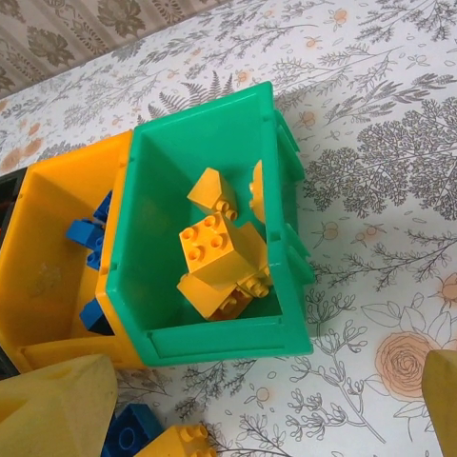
To push the orange-yellow bin @ (43, 283) off the farther of the photo's left and right edges, which side of it do I poke, right or left?
left
If this photo were printed as a transparency, would the orange-yellow bin @ (43, 283) appear on the left or right when viewed face-up?
left
From the camera's perspective, should a hand pushing the yellow brick @ (211, 194) sideways toward the gripper start on its right or left side?
left
